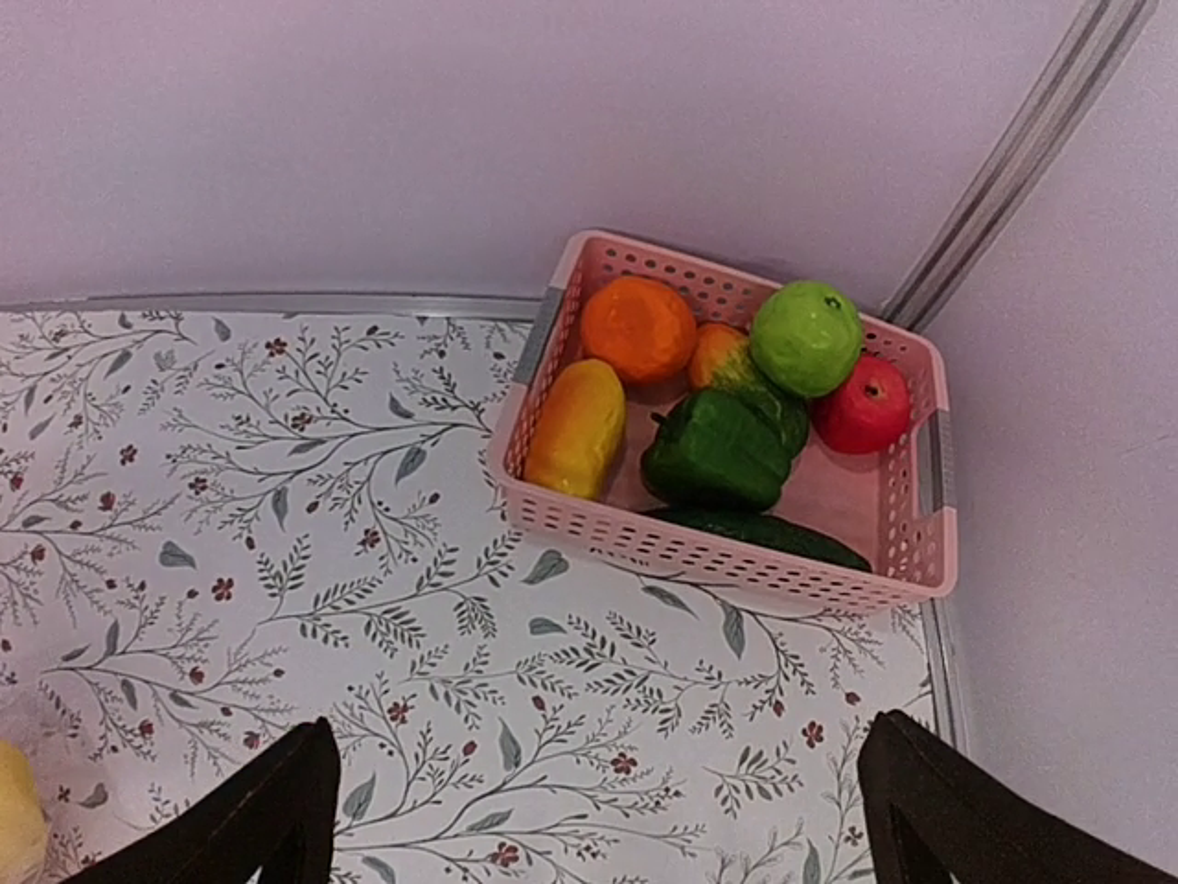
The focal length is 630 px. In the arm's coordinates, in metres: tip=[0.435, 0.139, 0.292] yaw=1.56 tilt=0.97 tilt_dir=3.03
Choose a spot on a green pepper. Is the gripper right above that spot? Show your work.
Green pepper: pixel (713, 455)
Where the gripper would land: (534, 765)
Offset right in the picture ≈ 0.104 m
Offset up in the picture ≈ 0.177 m
Picture right, in the arm's axes = (cos(yaw), sin(yaw)) = (cos(1.56), sin(1.56)) = (0.011, 1.000)
Picture up, in the arm's axes = (-sin(yaw), cos(yaw)) = (-1.000, 0.011)
Move = offset right × picture right + offset up × picture up = 0.104 × (0.011, 1.000) + 0.177 × (-1.000, 0.011) = (-0.176, 0.106) m
Goal = tip + move = (0.435, 0.139) + (-0.176, 0.106) = (0.259, 0.245) m
Length of the move = √((-0.176)² + 0.106²) = 0.205 m
Lined up (within 0.02 m)? 0.205 ≥ 0.02, so no
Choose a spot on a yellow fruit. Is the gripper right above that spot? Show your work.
Yellow fruit: pixel (575, 450)
Where the gripper would land: (534, 765)
Offset right in the picture ≈ 0.020 m
Offset up in the picture ≈ 0.180 m
Picture right, in the arm's axes = (cos(yaw), sin(yaw)) = (cos(1.56), sin(1.56)) = (0.011, 1.000)
Picture up, in the arm's axes = (-sin(yaw), cos(yaw)) = (-1.000, 0.011)
Move = offset right × picture right + offset up × picture up = 0.020 × (0.011, 1.000) + 0.180 × (-1.000, 0.011) = (-0.180, 0.022) m
Goal = tip + move = (0.435, 0.139) + (-0.180, 0.022) = (0.255, 0.161) m
Length of the move = √((-0.180)² + 0.022²) = 0.181 m
Lined up (within 0.02 m)? 0.181 ≥ 0.02, so no
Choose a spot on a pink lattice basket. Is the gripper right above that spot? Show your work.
Pink lattice basket: pixel (886, 505)
Where the gripper would land: (534, 765)
Offset right in the picture ≈ 0.259 m
Offset up in the picture ≈ 0.169 m
Picture right, in the arm's axes = (cos(yaw), sin(yaw)) = (cos(1.56), sin(1.56)) = (0.011, 1.000)
Picture up, in the arm's axes = (-sin(yaw), cos(yaw)) = (-1.000, 0.011)
Move = offset right × picture right + offset up × picture up = 0.259 × (0.011, 1.000) + 0.169 × (-1.000, 0.011) = (-0.166, 0.261) m
Goal = tip + move = (0.435, 0.139) + (-0.166, 0.261) = (0.269, 0.400) m
Length of the move = √((-0.166)² + 0.261²) = 0.309 m
Lined up (within 0.02 m)? 0.309 ≥ 0.02, so no
